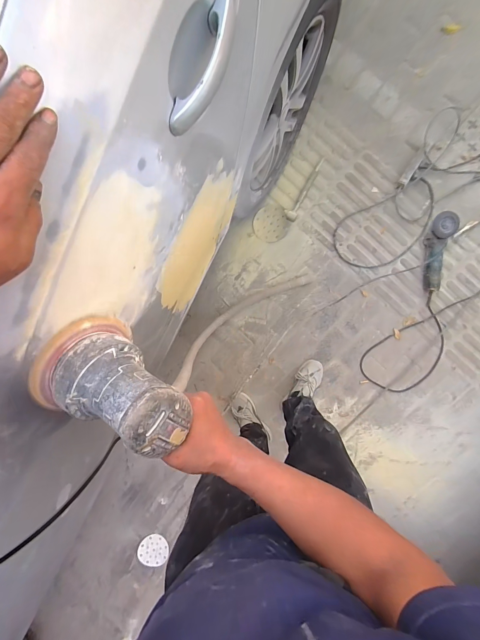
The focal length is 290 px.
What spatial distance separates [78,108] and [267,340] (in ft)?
3.64

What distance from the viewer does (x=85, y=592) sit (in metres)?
1.39

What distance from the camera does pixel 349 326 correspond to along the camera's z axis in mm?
1274

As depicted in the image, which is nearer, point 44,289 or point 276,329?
point 44,289

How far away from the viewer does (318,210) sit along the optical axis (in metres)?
1.22

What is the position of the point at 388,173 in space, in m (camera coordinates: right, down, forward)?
(0.599, -0.590, 1.187)

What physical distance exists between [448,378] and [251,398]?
0.85 metres

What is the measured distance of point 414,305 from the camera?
1253mm

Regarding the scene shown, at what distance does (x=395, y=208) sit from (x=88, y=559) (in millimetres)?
2097

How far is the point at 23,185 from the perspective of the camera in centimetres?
23.3

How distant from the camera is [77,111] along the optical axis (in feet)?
0.89

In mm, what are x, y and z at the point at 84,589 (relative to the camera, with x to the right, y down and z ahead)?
(-734, 1268, 1386)

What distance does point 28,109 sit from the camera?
233 mm

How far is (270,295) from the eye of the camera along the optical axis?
4.197 feet

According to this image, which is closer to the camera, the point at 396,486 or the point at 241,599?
the point at 241,599

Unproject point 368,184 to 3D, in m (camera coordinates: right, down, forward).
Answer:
(0.522, -0.553, 1.200)

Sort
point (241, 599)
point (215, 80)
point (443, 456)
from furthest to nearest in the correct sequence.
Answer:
1. point (443, 456)
2. point (215, 80)
3. point (241, 599)

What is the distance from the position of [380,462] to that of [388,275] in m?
0.84

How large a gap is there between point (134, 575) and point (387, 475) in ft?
4.12

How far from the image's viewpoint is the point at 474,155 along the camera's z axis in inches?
45.49

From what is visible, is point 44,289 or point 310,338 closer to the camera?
point 44,289

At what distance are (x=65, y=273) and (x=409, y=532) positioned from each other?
1711 millimetres

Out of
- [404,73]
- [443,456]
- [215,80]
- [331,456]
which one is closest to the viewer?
[215,80]
